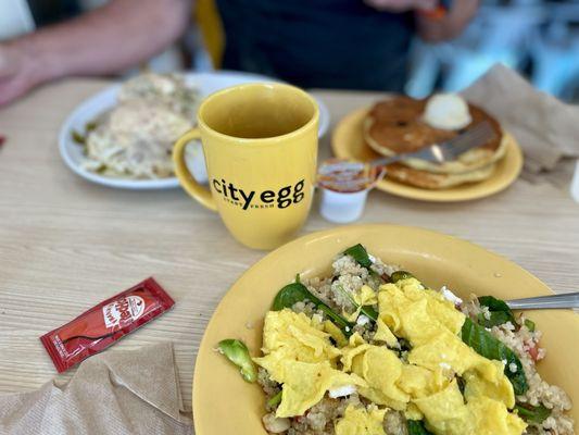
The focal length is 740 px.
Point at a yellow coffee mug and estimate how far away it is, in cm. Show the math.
Pixel: (255, 161)
Endpoints: (253, 85), (257, 248)
Span in the image = sqrt((257 - 253)^2 + (248 - 85)^2) = 163 px
Physical span ≈ 11.9 cm
Depth = focal length * physical span / span in the image = 740 * 11.9 / 163 = 54.0 cm
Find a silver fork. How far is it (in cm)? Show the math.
Pixel: (424, 153)
Endpoints: (322, 173), (493, 136)
Span in the image = sqrt((493 - 322)^2 + (173 - 136)^2) = 175 px
Physical span ≈ 15.5 cm
Depth = focal length * physical span / span in the image = 740 * 15.5 / 175 = 65.5 cm
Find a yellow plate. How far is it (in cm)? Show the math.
Pixel: (466, 191)
Endpoints: (331, 144), (507, 185)
Span in the image = sqrt((507 - 331)^2 + (185 - 144)^2) = 181 px
Physical span ≈ 16.1 cm
Depth = focal length * physical span / span in the image = 740 * 16.1 / 181 = 65.8 cm
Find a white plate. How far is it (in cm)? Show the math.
Pixel: (111, 101)
Endpoints: (61, 149), (319, 101)
Span in the image = sqrt((319 - 61)^2 + (149 - 101)^2) = 262 px
Physical span ≈ 25.9 cm
Depth = focal length * physical span / span in the image = 740 * 25.9 / 262 = 73.2 cm
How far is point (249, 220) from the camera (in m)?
0.554
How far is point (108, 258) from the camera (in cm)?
58.4
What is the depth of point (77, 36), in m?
0.831
